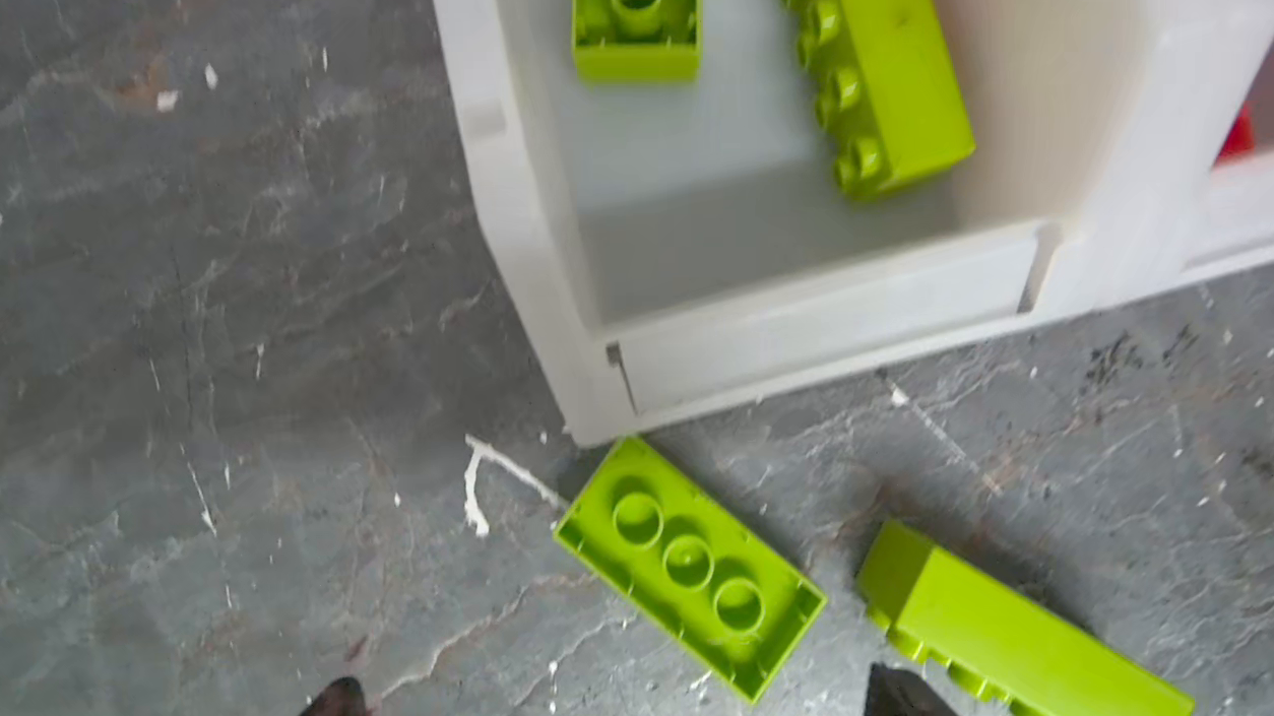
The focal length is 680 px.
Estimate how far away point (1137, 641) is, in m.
0.179
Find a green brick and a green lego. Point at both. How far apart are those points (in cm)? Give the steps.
Green brick: at (1015, 654), depth ≈ 15.0 cm
Green lego: at (662, 543), depth ≈ 17.3 cm
Offset across the image ≈ 7.8 cm
Depth offset = 17.3 - 15.0 = 2.3 cm
Total distance = sqrt(offset across the image^2 + depth offset^2) = sqrt(7.8^2 + 2.3^2) = 8.1 cm
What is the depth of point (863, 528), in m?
0.183
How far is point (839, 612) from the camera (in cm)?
18.2
